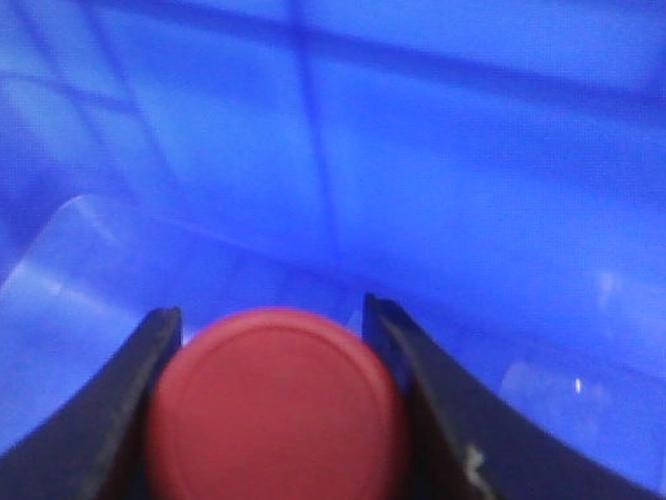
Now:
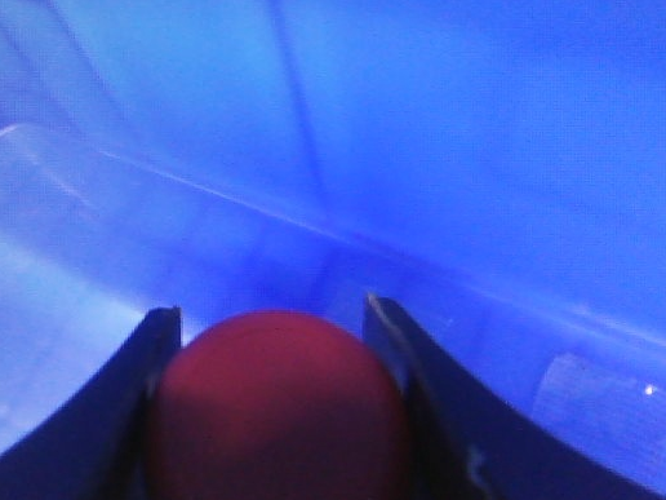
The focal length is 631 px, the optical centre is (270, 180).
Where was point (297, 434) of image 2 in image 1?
moved
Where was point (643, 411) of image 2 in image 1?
[576, 401]
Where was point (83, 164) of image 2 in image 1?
[140, 227]
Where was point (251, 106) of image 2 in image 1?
[286, 186]
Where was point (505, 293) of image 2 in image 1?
[473, 318]
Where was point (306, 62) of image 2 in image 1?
[330, 160]
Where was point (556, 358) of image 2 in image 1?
[513, 364]
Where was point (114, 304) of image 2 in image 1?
hidden
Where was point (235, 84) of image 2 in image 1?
[277, 172]
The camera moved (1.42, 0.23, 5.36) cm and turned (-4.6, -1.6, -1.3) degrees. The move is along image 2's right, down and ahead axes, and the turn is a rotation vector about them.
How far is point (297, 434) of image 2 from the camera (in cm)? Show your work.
Match in image 1: it moved, so can't triangulate
Estimated depth ≈ 9.6 cm
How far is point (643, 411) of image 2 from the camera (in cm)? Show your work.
Match in image 1: (576, 401)
Lens distortion: small
Corrected for the turn = (576, 401) rotated by (4.6, 1.6, 1.3) degrees = (586, 355)
Parallax in x = 586 - 643 = -57 px
Pixels from centre = 586 - 270 = 316 px
Depth = (focal length · move right - pixels from centre · move ahead) / parallax = (631 · 1.42 - 316 · 5.36) / (-57) = (896.02 - 1693.76) / (-57) = -797.74 / (-57) = 14.0 cm
